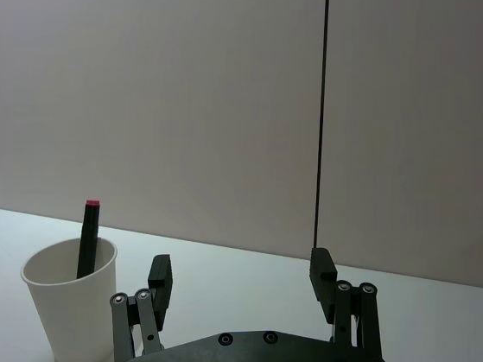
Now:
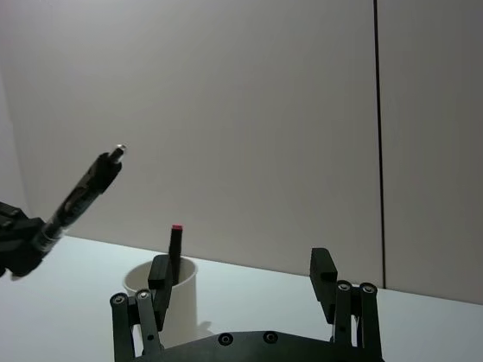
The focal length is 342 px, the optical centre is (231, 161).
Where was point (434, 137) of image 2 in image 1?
[376, 110]
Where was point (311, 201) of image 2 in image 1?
[247, 171]
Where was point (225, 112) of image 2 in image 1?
[156, 67]
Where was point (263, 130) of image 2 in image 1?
[199, 91]
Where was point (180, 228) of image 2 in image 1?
[96, 204]
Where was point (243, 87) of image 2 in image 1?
[176, 39]
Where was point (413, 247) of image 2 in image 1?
[345, 220]
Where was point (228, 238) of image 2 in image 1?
[156, 208]
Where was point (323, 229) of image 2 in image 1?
[258, 200]
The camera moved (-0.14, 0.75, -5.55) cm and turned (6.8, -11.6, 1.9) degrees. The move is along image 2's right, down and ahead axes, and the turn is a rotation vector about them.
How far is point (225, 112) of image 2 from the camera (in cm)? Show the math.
In image 1: (156, 67)
Lens distortion: small
With the camera's turn undone = (156, 67) rotated by (-6.8, 11.6, -1.9) degrees = (225, 113)
Shift in y = 113 - 112 = 1 px, too small to triangulate
Depth ~ 60.8 cm
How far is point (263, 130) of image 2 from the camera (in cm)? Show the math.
In image 1: (199, 91)
Lens distortion: small
With the camera's turn undone = (199, 91) rotated by (-6.8, 11.6, -1.9) degrees = (267, 132)
Shift in x = 267 - 263 = 4 px, too small to triangulate
Depth ~ 57.6 cm
